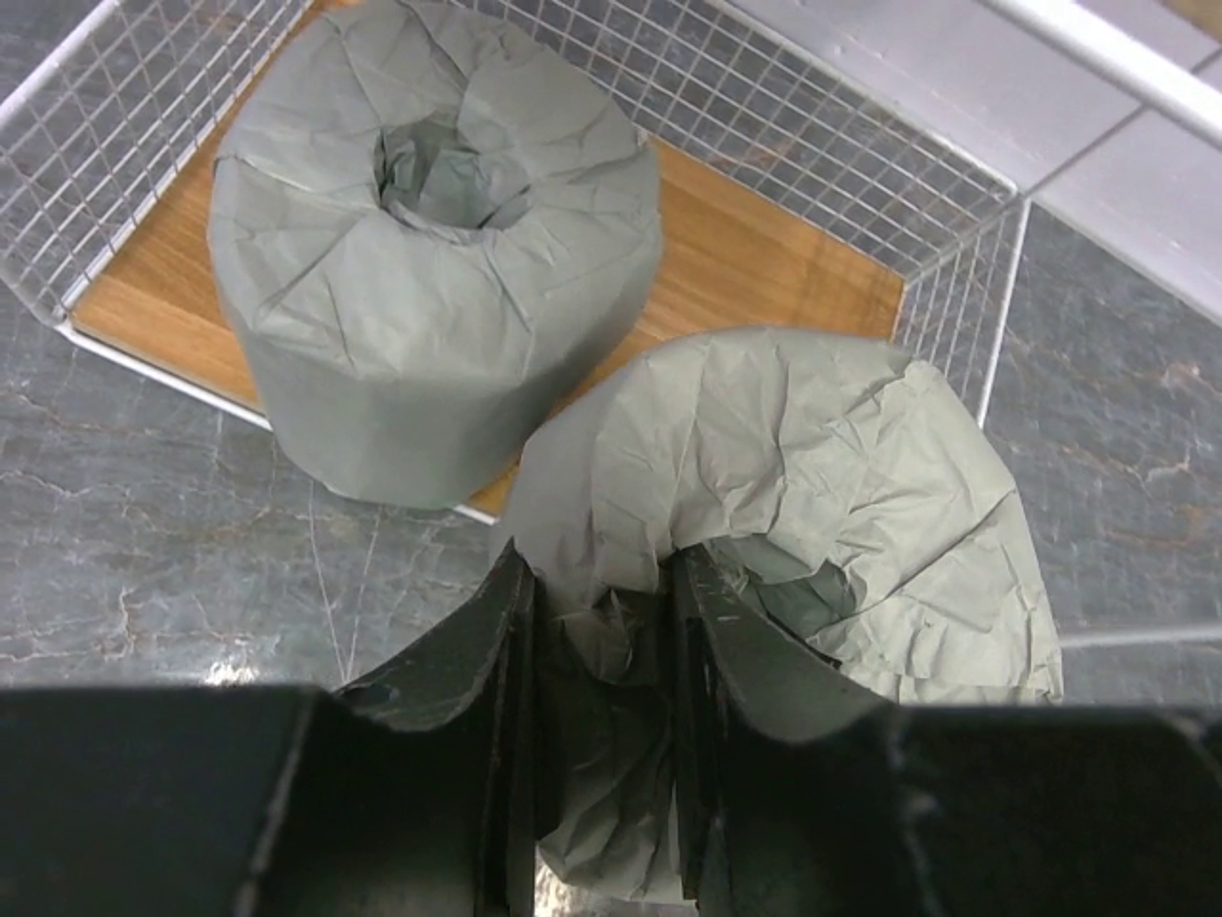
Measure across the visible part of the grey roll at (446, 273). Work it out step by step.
True span ≈ 9.7 cm
Edges: (250, 98), (572, 386)
Apparent span = √((572 - 250)² + (386 - 98)²) = 432 px
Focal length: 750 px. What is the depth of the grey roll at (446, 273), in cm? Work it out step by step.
Distance from the camera = focal length × true span / apparent span = 750 × 9.7 / 432 = 16.8 cm
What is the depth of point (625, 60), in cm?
35.4
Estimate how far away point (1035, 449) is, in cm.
37.8
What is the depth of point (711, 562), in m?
0.127
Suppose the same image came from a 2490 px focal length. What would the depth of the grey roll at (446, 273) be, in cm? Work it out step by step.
Distance from the camera = focal length × true span / apparent span = 2490 × 9.7 / 432 = 55.9 cm
